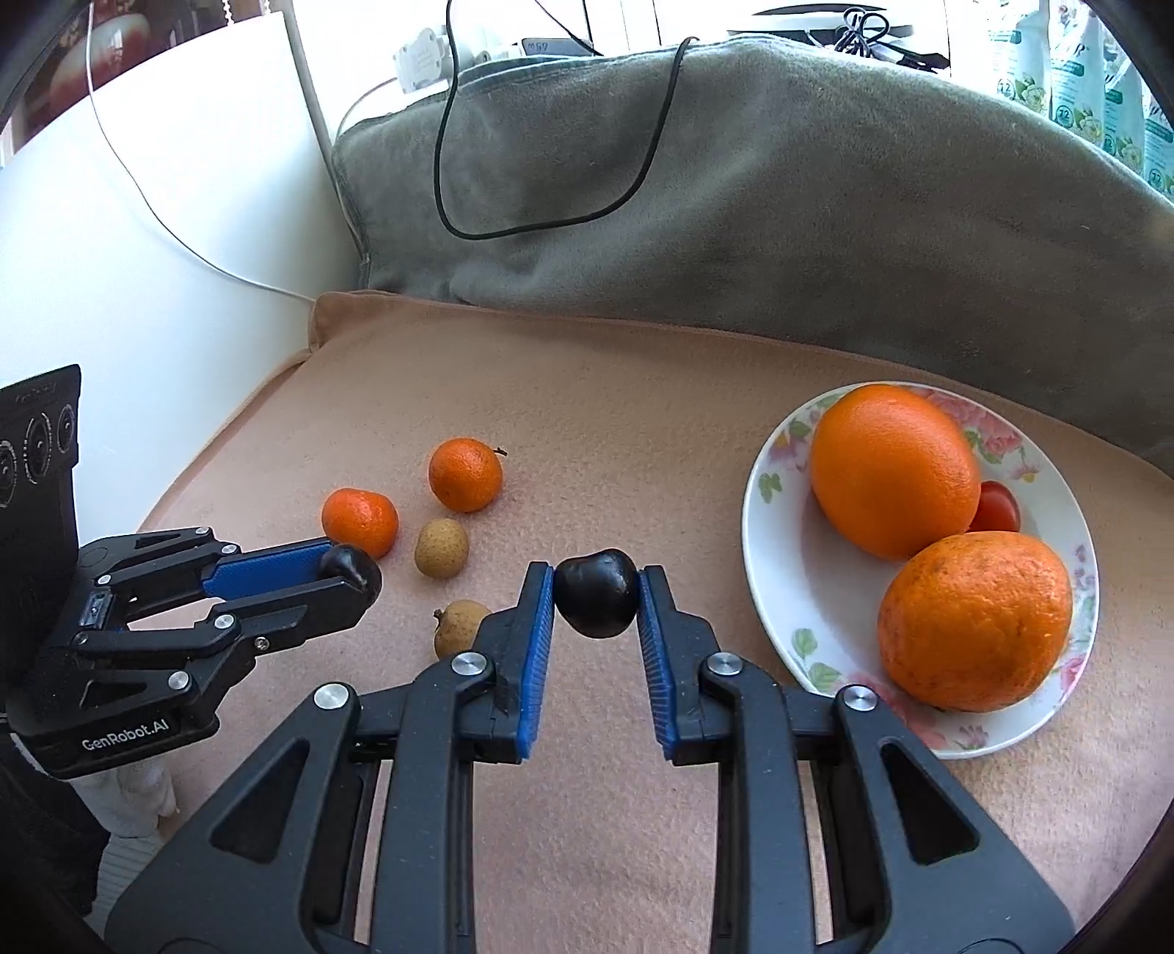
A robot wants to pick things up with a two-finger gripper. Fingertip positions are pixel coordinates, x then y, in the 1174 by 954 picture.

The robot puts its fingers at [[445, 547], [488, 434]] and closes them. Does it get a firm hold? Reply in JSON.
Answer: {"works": true}

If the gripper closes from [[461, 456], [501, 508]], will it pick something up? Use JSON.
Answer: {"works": true}

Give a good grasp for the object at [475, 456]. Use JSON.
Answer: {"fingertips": [[417, 489], [529, 475]]}

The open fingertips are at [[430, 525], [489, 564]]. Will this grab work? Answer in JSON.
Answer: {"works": true}

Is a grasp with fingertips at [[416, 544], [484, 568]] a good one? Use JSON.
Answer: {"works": true}

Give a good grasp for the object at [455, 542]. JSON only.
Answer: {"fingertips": [[399, 547], [506, 561]]}

